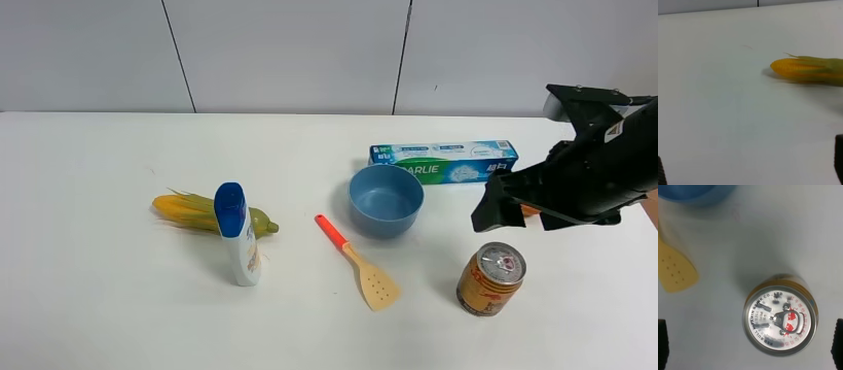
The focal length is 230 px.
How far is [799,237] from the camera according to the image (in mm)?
259

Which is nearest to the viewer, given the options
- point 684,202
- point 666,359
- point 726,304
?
point 666,359

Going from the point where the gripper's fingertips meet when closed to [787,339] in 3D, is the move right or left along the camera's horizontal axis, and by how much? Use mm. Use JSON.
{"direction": "right", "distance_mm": 29}

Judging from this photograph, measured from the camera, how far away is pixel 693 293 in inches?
11.15

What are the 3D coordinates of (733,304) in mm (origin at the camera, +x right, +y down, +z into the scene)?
(-21, 32, 275)

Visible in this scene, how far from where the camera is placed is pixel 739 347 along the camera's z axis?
27.6cm

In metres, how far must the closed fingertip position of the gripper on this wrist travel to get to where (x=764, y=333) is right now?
0.07

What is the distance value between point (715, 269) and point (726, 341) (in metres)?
0.09

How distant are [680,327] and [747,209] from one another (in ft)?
0.53

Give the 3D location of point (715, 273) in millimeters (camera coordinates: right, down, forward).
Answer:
(-42, -4, 277)

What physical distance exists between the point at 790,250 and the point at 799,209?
0.04 m

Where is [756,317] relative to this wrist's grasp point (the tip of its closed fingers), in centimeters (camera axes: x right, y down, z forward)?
(0.4, 0.3, 7.1)

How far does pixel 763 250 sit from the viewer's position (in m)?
0.27

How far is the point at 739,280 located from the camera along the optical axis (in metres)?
0.27

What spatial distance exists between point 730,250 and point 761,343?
122mm

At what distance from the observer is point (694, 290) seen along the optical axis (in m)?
0.28

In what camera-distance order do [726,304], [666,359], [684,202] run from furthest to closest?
[726,304] → [684,202] → [666,359]

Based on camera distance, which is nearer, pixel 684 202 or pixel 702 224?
pixel 684 202

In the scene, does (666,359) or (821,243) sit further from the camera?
(821,243)

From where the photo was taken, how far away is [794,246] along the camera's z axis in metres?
0.26

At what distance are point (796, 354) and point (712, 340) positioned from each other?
0.10 m

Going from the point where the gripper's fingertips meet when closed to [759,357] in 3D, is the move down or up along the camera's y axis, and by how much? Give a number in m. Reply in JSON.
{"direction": "down", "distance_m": 0.062}

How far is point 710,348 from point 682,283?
85mm

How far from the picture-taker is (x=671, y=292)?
28.8cm

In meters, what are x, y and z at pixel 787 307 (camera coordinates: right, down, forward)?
(0.030, 0.024, 0.187)

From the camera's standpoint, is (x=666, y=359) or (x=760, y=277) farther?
(x=760, y=277)

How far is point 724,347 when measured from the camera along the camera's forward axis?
0.917 feet
